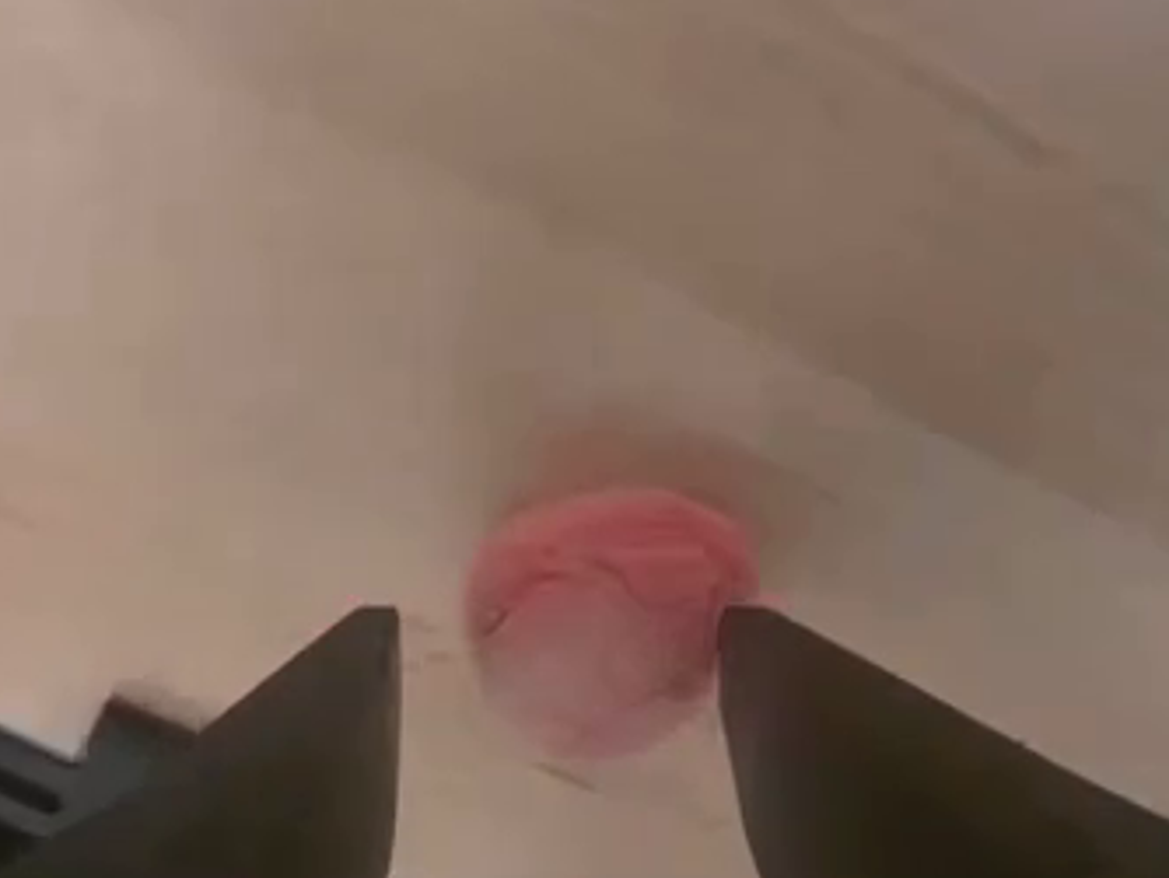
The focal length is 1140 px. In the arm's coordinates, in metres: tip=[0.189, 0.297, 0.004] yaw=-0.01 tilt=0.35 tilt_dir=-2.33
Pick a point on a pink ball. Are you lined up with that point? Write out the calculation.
Pink ball: at (614, 568)
Going straight down, the gripper lands at: (598, 573)
Error right in the picture: about 0.002 m
Error up in the picture: about 0.000 m
Picture right, in the arm's axes = (cos(yaw), sin(yaw)) = (cos(-0.01), sin(-0.01)) = (1.000, -0.010)
Picture up, in the arm's axes = (-sin(yaw), cos(yaw)) = (0.010, 1.000)
Move = error right * picture right + error up * picture up = 0.002 * (1.000, -0.010) + 0.000 * (0.010, 1.000) = (0.002, 0.000) m
Target = tip + move = (0.189, 0.297) + (0.002, 0.000) = (0.191, 0.297) m
Length of the move = sqrt(0.002^2 + 0.000^2) = 0.002 m
Lined up (within 0.02 m)? 0.002 < 0.02, so yes
